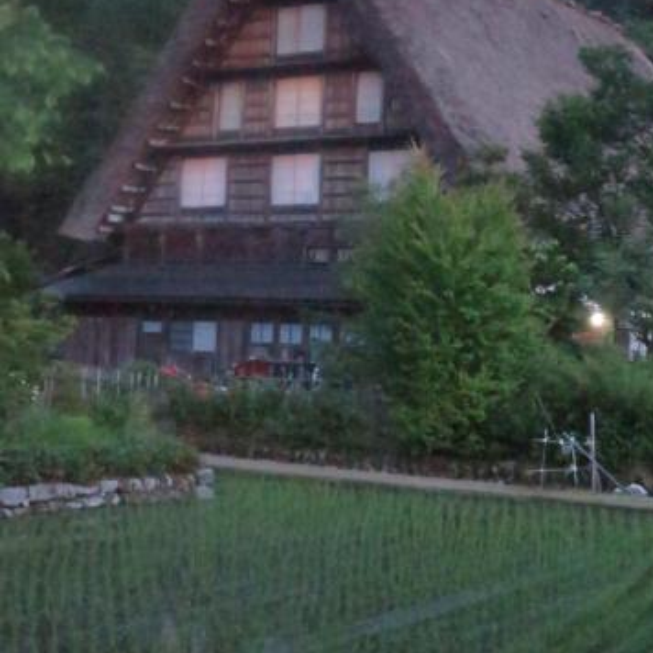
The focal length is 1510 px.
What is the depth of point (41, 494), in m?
12.99
